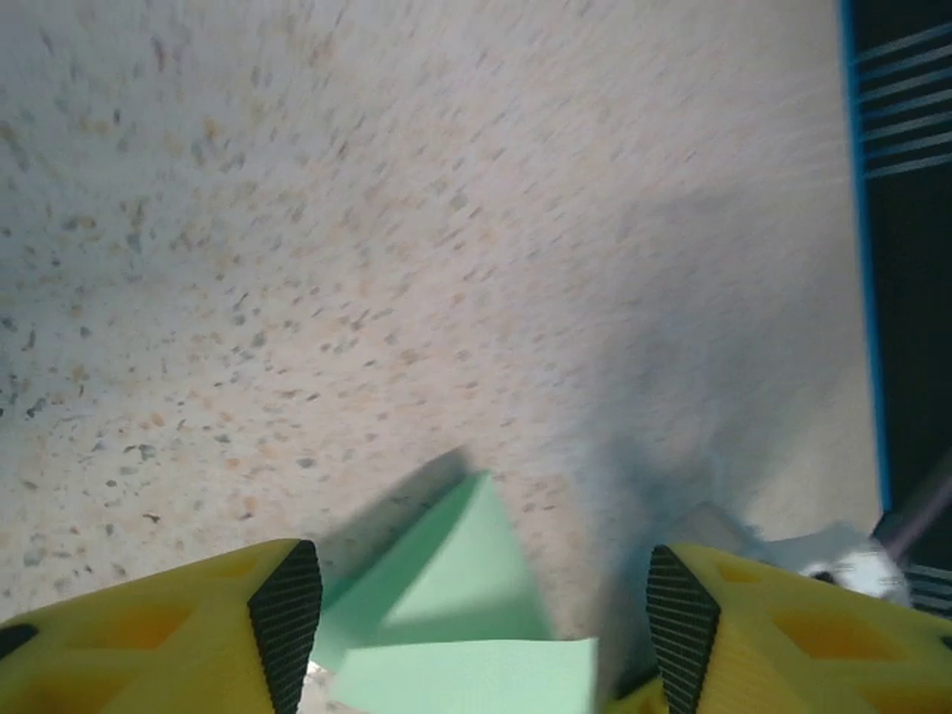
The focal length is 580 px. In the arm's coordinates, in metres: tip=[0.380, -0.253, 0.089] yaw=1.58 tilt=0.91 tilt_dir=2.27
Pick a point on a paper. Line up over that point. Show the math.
Paper: pixel (461, 677)
Going straight down, the gripper lands at: (271, 499)
Gap right in the image ≈ 0.052 m
Gap up in the image ≈ -0.056 m
Image right, in the arm's axes = (cos(yaw), sin(yaw)) = (cos(1.58), sin(1.58)) = (-0.009, 1.000)
Image up, in the arm's axes = (-sin(yaw), cos(yaw)) = (-1.000, -0.009)
Move = gap right × image right + gap up × image up = 0.052 × (-0.009, 1.000) + (-0.056) × (-1.000, -0.009) = (0.056, 0.053) m
Goal = tip + move = (0.380, -0.253) + (0.056, 0.053) = (0.436, -0.200) m
Distance to move = √(0.056² + 0.053²) = 0.077 m
Lined up before moving (within 0.02 m)? 0.077 ≥ 0.02, so no
